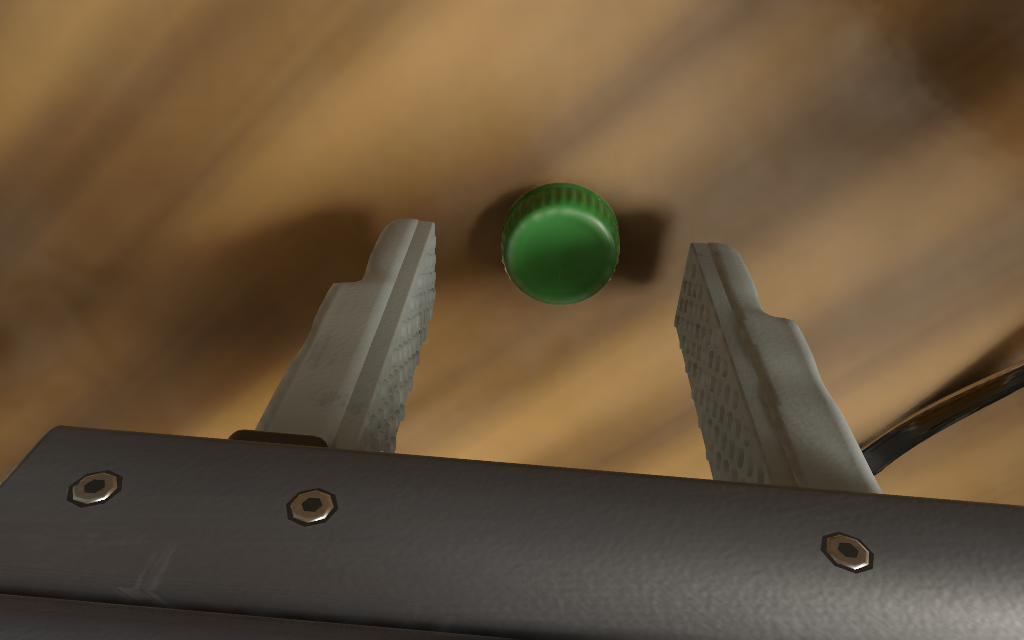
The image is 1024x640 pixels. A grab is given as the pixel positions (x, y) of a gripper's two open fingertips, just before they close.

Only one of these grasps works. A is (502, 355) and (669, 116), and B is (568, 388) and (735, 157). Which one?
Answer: A

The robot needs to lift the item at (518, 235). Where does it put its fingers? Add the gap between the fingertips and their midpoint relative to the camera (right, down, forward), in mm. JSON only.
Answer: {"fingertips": [[455, 238], [668, 236]], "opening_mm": 49, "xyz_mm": [11, -19, 173]}

